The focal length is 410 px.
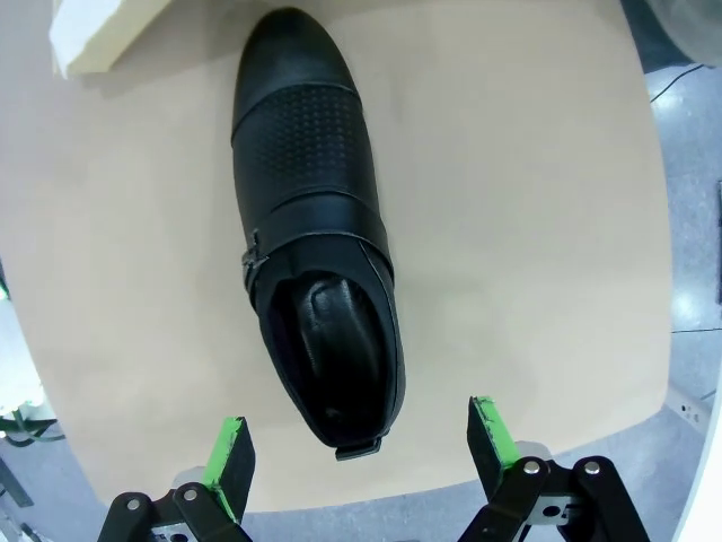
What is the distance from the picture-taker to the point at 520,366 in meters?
0.296

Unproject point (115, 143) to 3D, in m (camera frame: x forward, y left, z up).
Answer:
(0.266, 0.188, 0.106)

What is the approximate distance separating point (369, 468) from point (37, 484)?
84.44 inches

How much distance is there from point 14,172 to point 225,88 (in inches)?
8.92

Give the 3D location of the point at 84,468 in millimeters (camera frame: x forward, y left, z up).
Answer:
(336, 295, -201)

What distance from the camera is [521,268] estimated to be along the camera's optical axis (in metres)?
0.280

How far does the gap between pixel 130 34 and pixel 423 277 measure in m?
0.268

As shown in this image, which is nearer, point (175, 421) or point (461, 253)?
point (461, 253)

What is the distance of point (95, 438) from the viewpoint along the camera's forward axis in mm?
324

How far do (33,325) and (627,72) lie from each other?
56.9 cm

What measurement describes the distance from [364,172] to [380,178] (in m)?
0.058

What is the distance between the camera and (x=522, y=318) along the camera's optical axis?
0.945 ft

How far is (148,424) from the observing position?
316mm

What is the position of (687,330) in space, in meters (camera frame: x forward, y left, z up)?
(1.208, -1.274, -0.191)

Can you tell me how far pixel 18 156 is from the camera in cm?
26.7

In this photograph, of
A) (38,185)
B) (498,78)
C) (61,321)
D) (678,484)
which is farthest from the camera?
(678,484)

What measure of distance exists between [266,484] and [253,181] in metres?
0.259

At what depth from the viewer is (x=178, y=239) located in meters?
0.281

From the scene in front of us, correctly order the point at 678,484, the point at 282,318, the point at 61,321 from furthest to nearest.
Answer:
the point at 678,484
the point at 61,321
the point at 282,318

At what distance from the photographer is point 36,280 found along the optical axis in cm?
29.2

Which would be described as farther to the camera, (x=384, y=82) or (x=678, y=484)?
(x=678, y=484)

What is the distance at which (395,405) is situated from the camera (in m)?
0.212

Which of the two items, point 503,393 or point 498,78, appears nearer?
point 498,78
